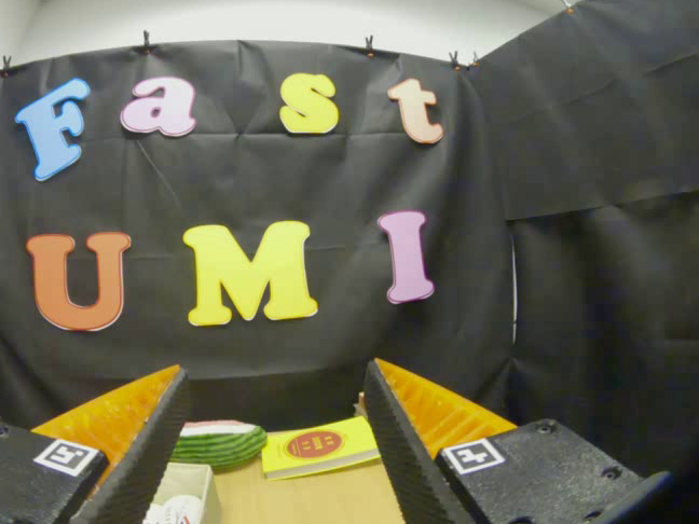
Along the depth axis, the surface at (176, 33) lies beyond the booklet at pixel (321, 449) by 20.3 centimeters.
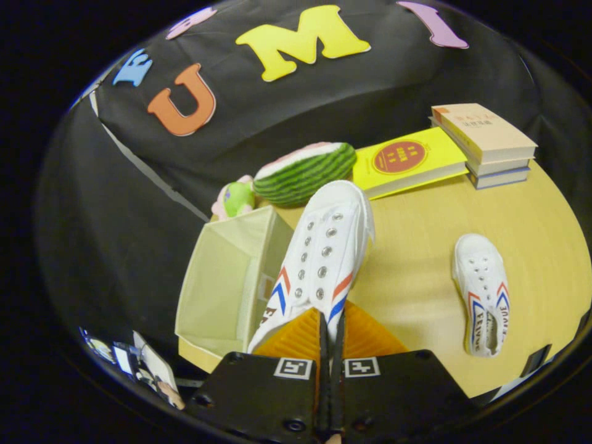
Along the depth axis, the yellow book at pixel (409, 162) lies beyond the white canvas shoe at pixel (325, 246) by 22.9 centimeters.
